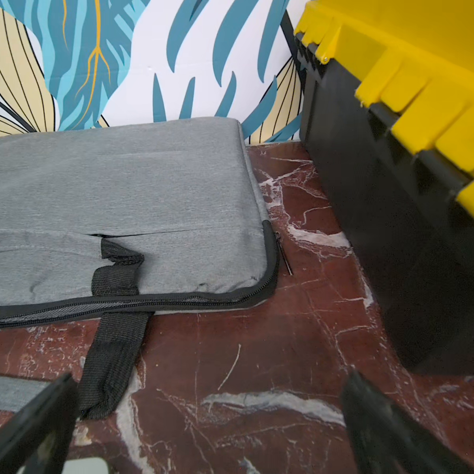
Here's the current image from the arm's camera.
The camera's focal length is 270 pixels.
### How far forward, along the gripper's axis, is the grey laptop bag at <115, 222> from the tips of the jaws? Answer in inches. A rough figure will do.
7 in

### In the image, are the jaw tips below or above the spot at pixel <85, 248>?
below

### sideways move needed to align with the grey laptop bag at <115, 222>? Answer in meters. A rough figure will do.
0.10 m to the left

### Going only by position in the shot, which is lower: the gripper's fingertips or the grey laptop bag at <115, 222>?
the gripper's fingertips

